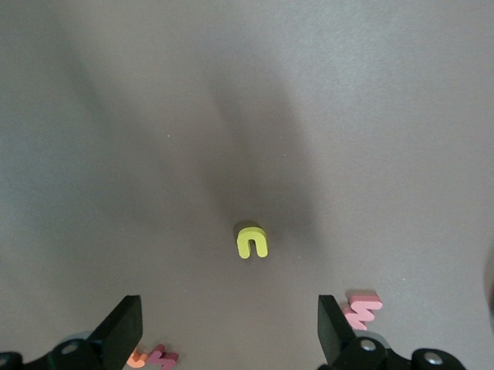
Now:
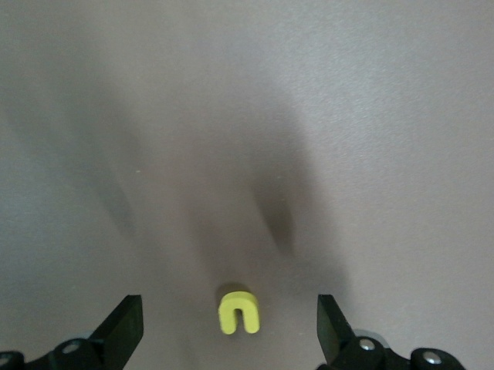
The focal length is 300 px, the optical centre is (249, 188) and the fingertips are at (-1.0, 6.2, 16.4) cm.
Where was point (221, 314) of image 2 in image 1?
[239, 243]
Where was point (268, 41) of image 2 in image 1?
[270, 25]
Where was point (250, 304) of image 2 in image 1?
[261, 236]
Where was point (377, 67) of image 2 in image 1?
[361, 44]
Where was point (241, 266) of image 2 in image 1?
[253, 207]
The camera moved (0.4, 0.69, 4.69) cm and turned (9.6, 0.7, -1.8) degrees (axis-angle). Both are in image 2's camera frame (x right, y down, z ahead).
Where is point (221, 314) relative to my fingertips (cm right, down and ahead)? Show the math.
In image 1: (239, 243)
Lens distortion: small
Corrected for the turn = (239, 243) rotated by (-9.6, -0.7, 1.8) degrees = (232, 297)
Disparity in y = 297 - 314 = -17 px
Pixels from centre = 297 - 188 = 109 px
Depth = (focal length · move down - pixels from centre · move ahead) / disparity = (300 · 0.69 - 109 · 4.69) / (-17) = (207 - 511.21) / (-17) = -304.21 / (-17) = 17.9 cm
Right of the camera = (x - centre x) · depth / focal length = (221 - 249) · 17.9 / 300 = -1.7 cm
Down from the camera = (y - centre y) · depth / focal length = (314 - 188) · 17.9 / 300 = 7.5 cm
Offset = (right, down, depth) - fingertips = (-1.7, 7.5, 17.9) - (-1.0, 6.2, 16.4) = (-0.7, 1.3, 1.5) cm
If I closed now, would that point be between the fingertips? maybe
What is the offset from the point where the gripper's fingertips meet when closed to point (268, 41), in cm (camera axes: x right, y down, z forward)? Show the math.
In image 1: (270, 25)
Lens distortion: small
Corrected for the turn = (270, 25) rotated by (-9.6, -0.7, 1.8) degrees = (269, 86)
Disparity in y = 86 - 41 = 45 px
Pixels from centre = 86 - 188 = -102 px
Depth = (focal length · move down - pixels from centre · move ahead) / disparity = (300 · 0.69 - (-102) · 4.69) / 45 = (207 - (-478.38)) / 45 = 685.38 / 45 = 15.2 cm
Right of the camera = (x - centre x) · depth / focal length = (268 - 249) · 15.2 / 300 = 1.0 cm
Down from the camera = (y - centre y) · depth / focal length = (41 - 188) · 15.2 / 300 = -7.4 cm
Offset = (right, down, depth) - fingertips = (1.0, -7.4, 15.2) - (-1.0, 6.2, 16.4) = (2.0, -13.6, -1.2) cm
If I closed now, would that point be between the fingertips? no
